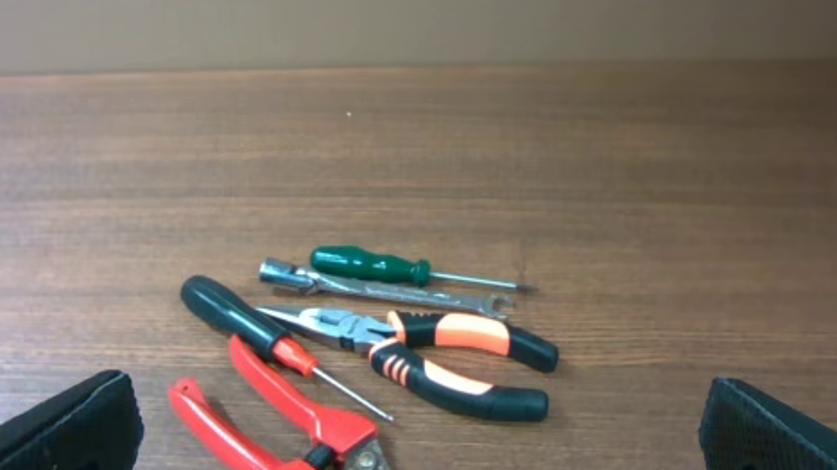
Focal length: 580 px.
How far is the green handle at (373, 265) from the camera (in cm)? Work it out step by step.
Real size ≈ 7.1 cm
Edges: (311, 255), (429, 274)
Size in the image = √((429 - 311)² + (274 - 255)²) = 120 px
Depth = focal length × real size / size in the image = 580 × 7.1 / 120 = 34.3 cm
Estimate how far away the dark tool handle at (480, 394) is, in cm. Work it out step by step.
Real size ≈ 8.9 cm
Edges: (369, 356), (543, 417)
Size in the image = √((543 - 369)² + (417 - 356)²) = 184 px
Depth = focal length × real size / size in the image = 580 × 8.9 / 184 = 28.1 cm
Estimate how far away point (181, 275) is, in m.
0.36
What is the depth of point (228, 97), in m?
0.56
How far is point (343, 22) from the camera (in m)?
0.59
